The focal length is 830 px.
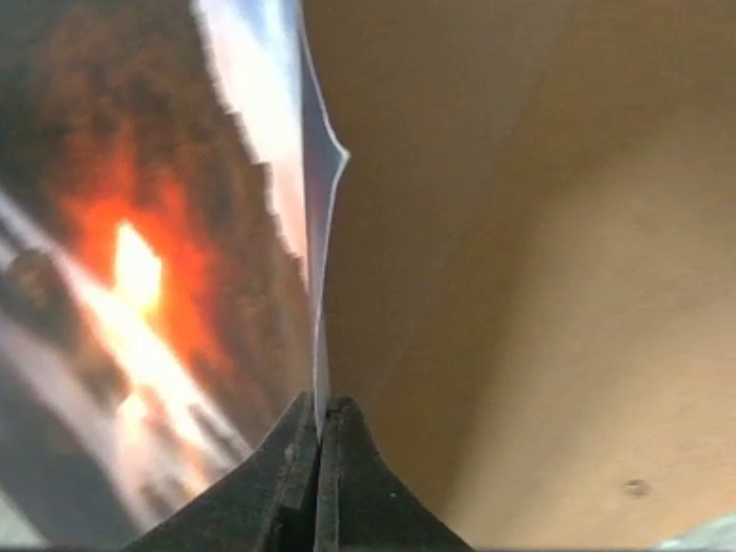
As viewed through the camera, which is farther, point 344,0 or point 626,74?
point 344,0

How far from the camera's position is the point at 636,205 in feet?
0.559

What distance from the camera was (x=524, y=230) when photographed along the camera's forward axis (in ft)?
0.615

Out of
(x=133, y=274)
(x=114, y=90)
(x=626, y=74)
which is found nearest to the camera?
(x=626, y=74)

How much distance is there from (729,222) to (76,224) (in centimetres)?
22.7

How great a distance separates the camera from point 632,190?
6.69 inches

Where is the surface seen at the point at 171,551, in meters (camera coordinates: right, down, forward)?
(-0.019, 0.026, 0.077)

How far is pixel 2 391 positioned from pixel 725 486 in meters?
0.336

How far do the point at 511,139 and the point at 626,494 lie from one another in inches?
3.42

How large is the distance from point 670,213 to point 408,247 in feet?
0.216

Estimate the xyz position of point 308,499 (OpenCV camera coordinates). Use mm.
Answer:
(-7, 25, 93)

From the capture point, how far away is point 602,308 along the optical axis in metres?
0.180

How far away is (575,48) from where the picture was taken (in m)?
0.168

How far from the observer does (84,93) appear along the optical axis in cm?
27.3

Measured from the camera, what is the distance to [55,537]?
426 millimetres

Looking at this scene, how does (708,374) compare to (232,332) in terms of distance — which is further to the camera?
(232,332)

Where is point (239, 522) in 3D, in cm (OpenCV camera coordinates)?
(-1.3, 2.6, 8.5)

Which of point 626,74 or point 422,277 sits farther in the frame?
point 422,277

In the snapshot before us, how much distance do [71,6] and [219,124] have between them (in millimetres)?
71

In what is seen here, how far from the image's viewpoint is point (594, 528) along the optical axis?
0.652ft

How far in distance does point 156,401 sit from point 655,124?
0.217 metres

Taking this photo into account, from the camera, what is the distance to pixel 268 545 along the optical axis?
7.8 centimetres

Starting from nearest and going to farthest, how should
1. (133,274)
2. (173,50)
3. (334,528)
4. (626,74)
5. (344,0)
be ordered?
(334,528) < (626,74) < (344,0) < (173,50) < (133,274)
